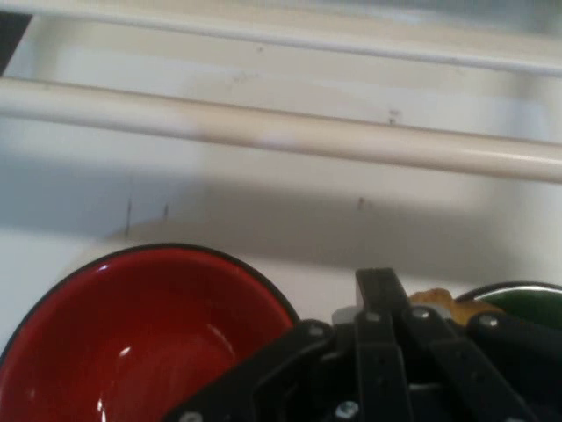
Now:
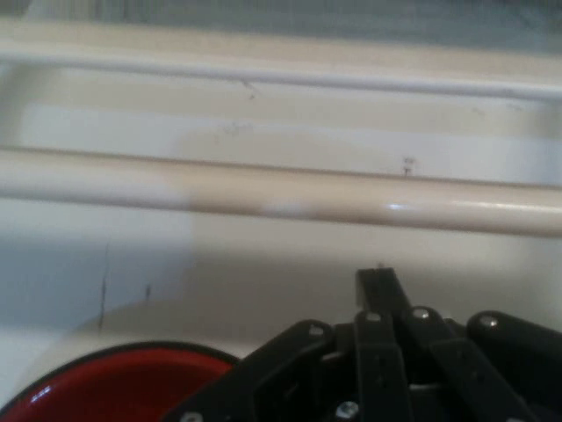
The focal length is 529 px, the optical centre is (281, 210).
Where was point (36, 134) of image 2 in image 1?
[70, 72]
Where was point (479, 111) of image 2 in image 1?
[460, 70]
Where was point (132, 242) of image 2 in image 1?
[152, 169]
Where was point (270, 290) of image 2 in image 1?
[267, 215]
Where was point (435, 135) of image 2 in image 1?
[419, 91]
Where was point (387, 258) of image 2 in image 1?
[368, 193]
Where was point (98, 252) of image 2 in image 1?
[124, 176]
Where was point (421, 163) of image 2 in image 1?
[404, 115]
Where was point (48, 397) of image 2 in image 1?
[90, 279]
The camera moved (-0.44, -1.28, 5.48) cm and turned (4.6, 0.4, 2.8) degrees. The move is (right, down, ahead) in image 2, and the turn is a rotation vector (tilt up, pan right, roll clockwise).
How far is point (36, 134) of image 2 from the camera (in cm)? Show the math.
In image 1: (70, 72)
Lens distortion: small
Corrected for the turn = (70, 72) rotated by (-4.6, -0.4, -2.8) degrees = (64, 127)
Parallax in x = 64 - 36 = 28 px
Pixels from centre = 64 - 281 = -217 px
Depth = (focal length * move right - pixels from centre * move ahead) / parallax = (529 * (-0.44) - (-217) * 5.48) / 28 = (-232.76 - (-1189.16)) / 28 = 956.4 / 28 = 34.2 cm
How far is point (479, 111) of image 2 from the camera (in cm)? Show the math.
In image 1: (460, 70)
Lens distortion: small
Corrected for the turn = (460, 70) rotated by (-4.6, -0.4, -2.8) degrees = (447, 107)
Parallax in x = 447 - 479 = -32 px
Pixels from centre = 447 - 281 = 166 px
Depth = (focal length * move right - pixels from centre * move ahead) / parallax = (529 * (-0.44) - 166 * 5.48) / (-32) = (-232.76 - 909.68) / (-32) = -1142.44 / (-32) = 35.7 cm
